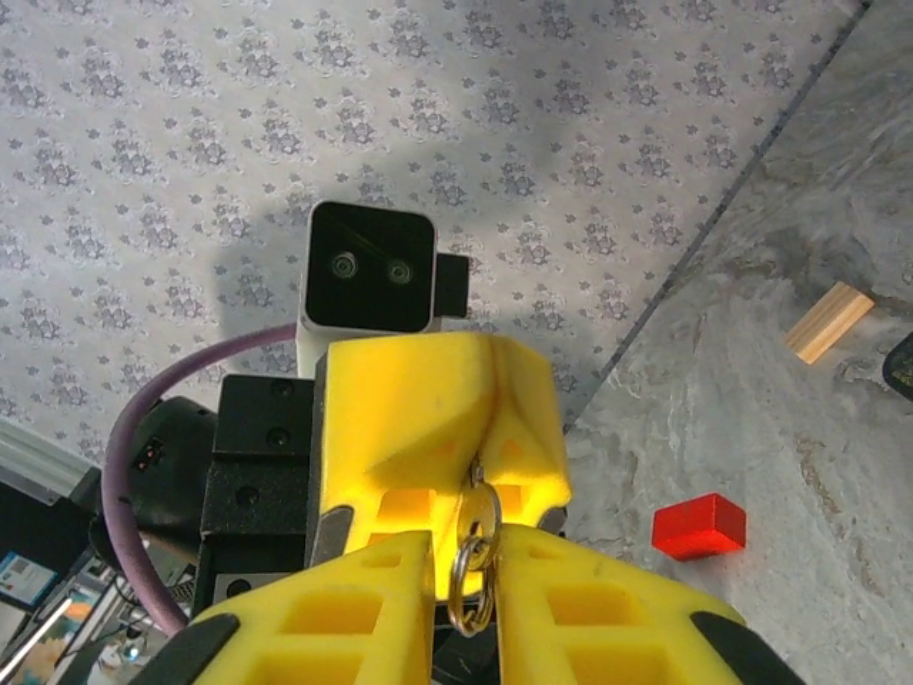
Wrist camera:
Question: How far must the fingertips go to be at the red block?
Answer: ~0.346 m

